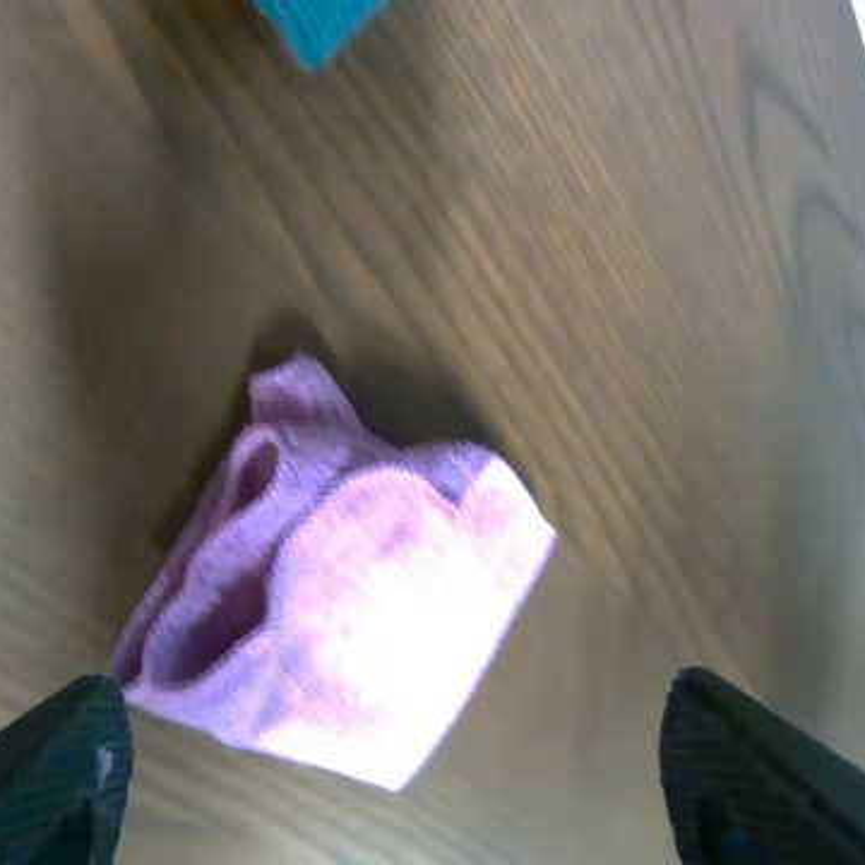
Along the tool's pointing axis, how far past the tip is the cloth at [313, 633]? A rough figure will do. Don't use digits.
Twelve centimetres.
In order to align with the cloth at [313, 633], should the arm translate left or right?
Left.
